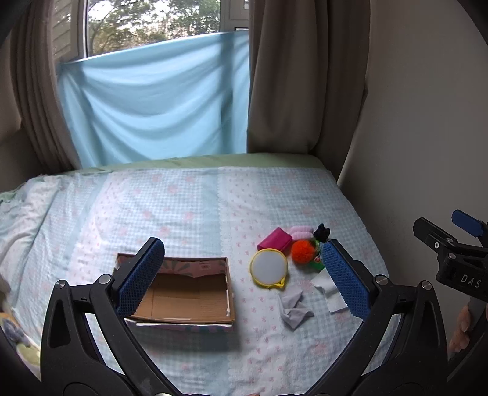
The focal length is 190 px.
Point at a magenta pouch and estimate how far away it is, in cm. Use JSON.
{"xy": [274, 239], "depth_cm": 55.5}
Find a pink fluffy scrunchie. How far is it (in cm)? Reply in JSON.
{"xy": [300, 232], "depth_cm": 56.5}
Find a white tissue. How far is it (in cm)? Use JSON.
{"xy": [329, 289], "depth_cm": 45.0}
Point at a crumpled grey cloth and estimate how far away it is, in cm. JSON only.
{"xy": [294, 307], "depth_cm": 41.9}
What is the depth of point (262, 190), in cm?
75.6
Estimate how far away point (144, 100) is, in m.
0.873
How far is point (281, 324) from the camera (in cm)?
38.8
